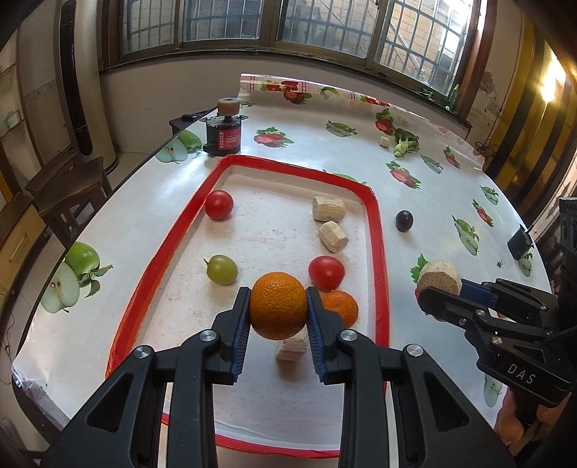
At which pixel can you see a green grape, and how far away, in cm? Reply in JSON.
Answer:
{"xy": [222, 270], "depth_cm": 18.5}

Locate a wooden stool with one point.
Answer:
(64, 186)

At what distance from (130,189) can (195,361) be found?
265mm

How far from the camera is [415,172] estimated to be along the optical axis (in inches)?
15.90

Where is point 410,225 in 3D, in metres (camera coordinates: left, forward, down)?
(-0.184, 0.268, -0.015)

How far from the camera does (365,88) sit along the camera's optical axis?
1.016 m

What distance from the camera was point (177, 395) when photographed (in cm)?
4.8

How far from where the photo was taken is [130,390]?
4.6 cm

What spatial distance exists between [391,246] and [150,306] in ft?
0.911

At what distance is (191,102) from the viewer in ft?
4.124

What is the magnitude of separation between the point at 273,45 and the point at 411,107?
92.8 cm

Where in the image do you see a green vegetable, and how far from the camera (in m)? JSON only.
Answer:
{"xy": [406, 142], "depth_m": 0.445}

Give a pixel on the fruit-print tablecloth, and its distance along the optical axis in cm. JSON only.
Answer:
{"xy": [324, 144], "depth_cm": 40.7}

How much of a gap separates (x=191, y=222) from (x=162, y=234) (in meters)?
0.039

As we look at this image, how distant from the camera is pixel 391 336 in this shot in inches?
7.15

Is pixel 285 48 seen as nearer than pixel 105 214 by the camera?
No

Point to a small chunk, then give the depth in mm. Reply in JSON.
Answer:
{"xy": [384, 141], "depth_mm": 447}

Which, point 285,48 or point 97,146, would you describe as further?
point 97,146

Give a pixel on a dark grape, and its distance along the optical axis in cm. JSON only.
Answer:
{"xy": [404, 220], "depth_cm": 26.5}

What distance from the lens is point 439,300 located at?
0.114 metres

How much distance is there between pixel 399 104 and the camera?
3.362 feet

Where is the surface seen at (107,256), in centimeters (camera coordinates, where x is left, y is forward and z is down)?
(18.6, 19.1, 2.2)

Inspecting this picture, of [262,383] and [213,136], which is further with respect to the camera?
[213,136]
